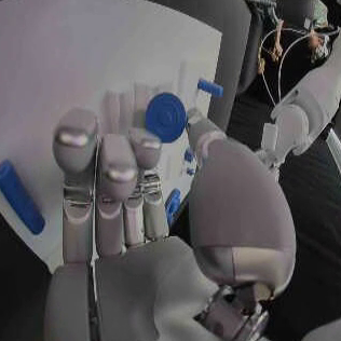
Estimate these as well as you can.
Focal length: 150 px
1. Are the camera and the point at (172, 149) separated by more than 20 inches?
No
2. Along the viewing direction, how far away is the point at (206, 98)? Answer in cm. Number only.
30.5
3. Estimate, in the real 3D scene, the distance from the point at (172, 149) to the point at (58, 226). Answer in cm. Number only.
19.2
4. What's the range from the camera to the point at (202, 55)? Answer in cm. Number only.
21.8
